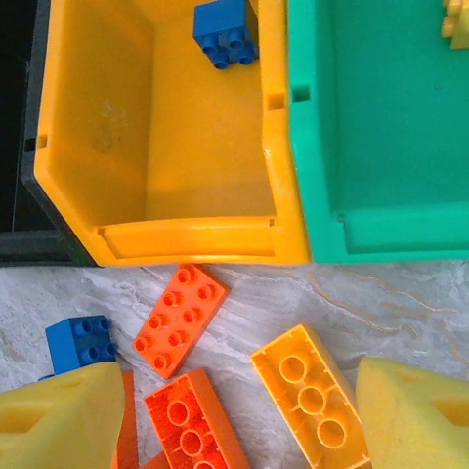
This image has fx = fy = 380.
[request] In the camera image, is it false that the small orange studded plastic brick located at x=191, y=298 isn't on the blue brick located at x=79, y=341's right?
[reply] yes
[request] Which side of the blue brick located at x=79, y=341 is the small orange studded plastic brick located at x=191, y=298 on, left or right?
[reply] right
